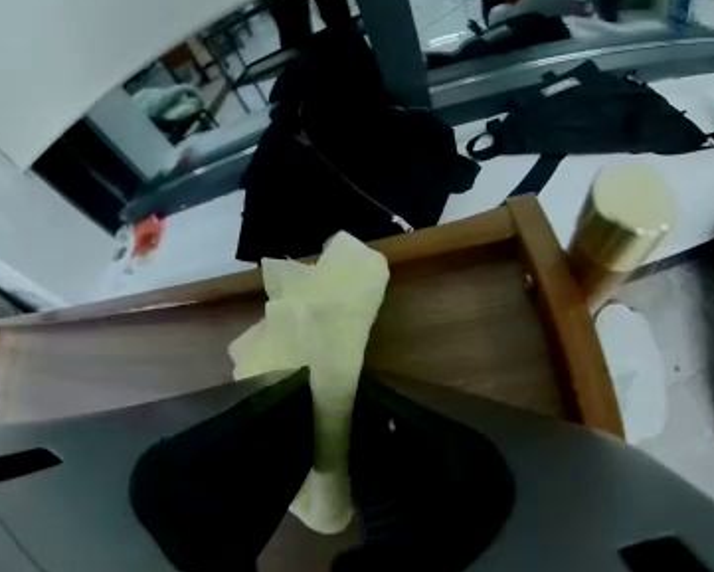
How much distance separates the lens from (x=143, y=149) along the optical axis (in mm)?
836

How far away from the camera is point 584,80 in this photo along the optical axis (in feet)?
1.233

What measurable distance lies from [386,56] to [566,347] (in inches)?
18.44

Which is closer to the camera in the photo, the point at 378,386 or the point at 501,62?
the point at 378,386

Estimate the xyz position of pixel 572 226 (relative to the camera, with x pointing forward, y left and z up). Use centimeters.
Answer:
(39.0, -32.0, 7.4)

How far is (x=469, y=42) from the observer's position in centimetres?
57.7

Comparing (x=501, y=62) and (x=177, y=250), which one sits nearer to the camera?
(x=501, y=62)

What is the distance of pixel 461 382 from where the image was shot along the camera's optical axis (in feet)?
0.334

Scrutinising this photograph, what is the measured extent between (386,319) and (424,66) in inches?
18.05

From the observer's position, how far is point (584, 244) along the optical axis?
0.254 ft

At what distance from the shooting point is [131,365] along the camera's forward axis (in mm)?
157

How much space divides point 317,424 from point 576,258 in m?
0.103

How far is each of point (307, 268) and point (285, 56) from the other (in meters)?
1.320

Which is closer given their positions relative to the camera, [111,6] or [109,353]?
[109,353]

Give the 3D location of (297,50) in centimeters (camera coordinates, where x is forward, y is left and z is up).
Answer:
(99.0, 23.7, 97.6)

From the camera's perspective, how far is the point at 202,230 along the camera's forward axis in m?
0.645

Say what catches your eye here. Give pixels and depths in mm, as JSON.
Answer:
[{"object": "black garment", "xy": [349, 147], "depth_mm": 441}, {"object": "shelf", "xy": [475, 303], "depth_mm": 109}]

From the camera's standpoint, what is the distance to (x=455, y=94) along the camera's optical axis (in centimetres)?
50.8
